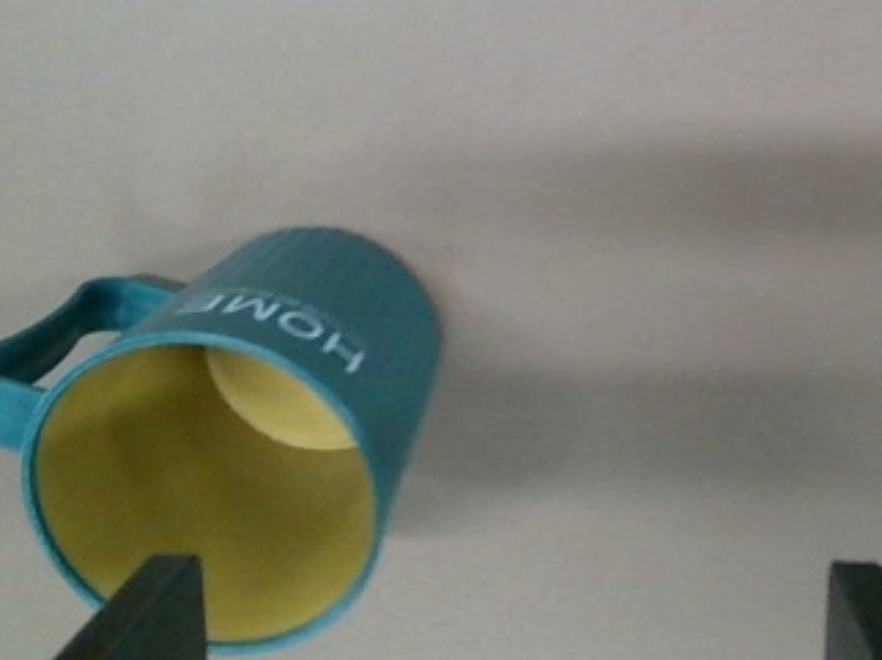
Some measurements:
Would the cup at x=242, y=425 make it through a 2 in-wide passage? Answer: nope
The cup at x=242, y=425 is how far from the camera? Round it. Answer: about 13 in
